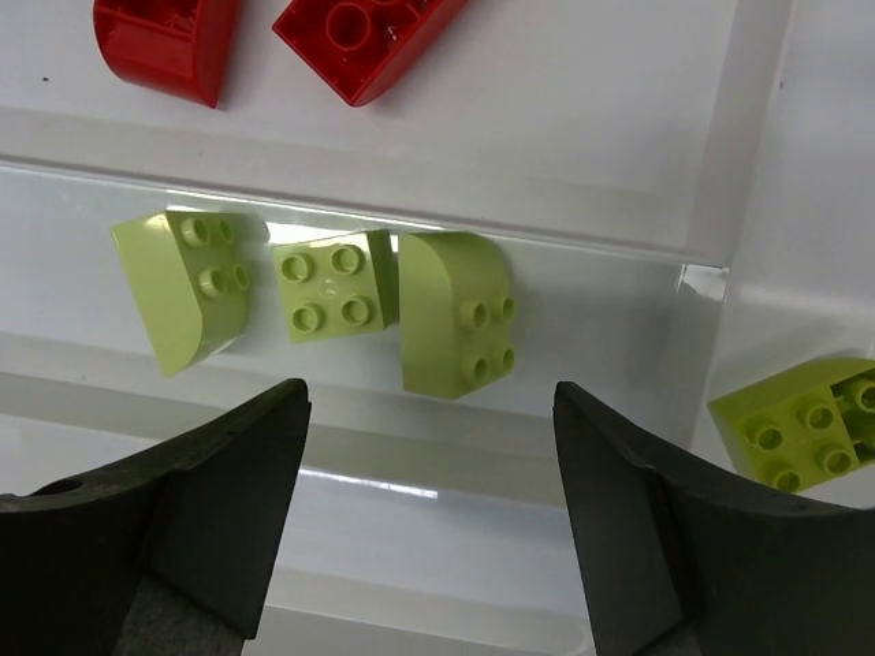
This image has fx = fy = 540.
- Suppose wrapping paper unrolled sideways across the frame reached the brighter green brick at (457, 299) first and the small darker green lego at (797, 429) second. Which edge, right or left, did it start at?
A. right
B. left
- B
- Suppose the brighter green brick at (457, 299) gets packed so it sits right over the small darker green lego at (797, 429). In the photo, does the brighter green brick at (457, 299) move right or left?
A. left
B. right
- B
